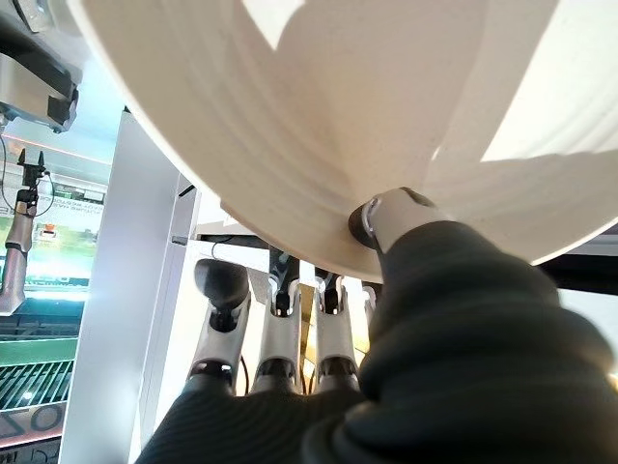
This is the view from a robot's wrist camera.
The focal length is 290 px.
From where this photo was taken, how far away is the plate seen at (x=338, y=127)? I'd estimate 12.4 centimeters.
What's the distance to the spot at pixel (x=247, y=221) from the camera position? It's roughly 9.8 centimeters from the lens.
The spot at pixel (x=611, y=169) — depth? Its depth is about 11.2 centimeters.
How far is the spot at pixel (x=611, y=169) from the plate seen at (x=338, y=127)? Best guess: 10.4 centimeters.
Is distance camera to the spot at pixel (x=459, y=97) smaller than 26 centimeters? Yes
